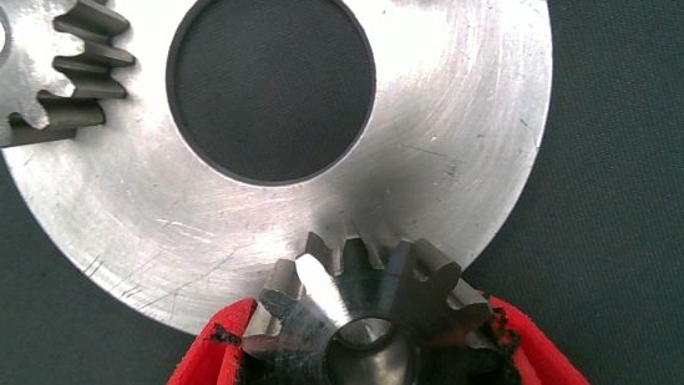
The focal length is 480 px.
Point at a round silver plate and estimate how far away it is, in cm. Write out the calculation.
Pixel: (180, 238)
Endpoints: (106, 113), (546, 113)
Size in pixels = 546 - 106 = 440 px
Actual size: about 10.9 cm
Distance = focal length * actual size / size in pixels = 480 * 10.9 / 440 = 11.9 cm
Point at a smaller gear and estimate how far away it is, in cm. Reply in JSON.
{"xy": [16, 55], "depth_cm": 8.8}
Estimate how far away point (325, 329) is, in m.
0.07
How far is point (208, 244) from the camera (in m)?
0.12
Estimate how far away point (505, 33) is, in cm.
11.6
